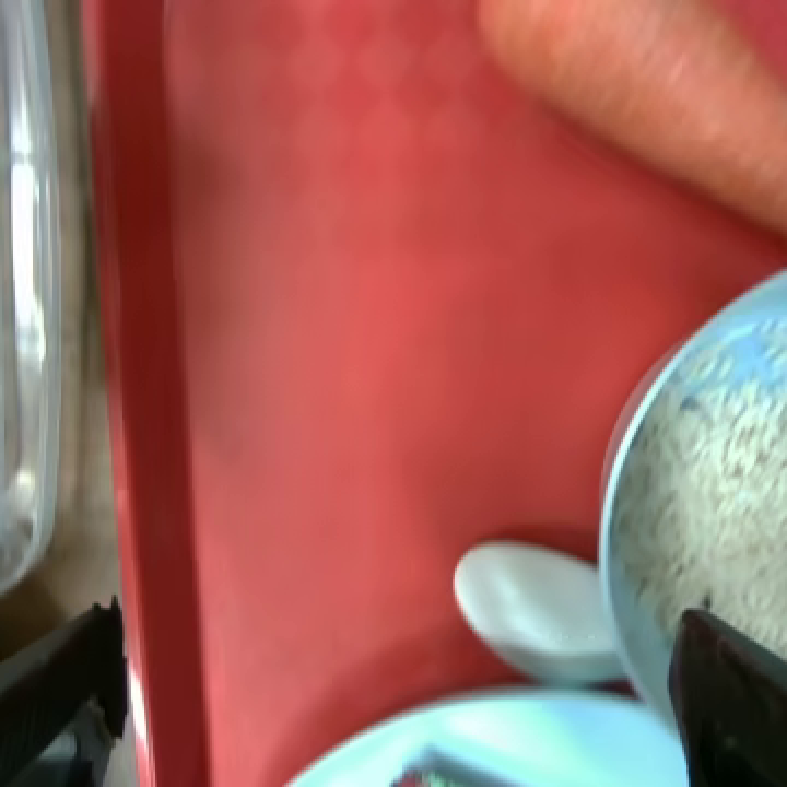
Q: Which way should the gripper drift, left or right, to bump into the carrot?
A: right
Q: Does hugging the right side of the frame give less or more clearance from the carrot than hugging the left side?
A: less
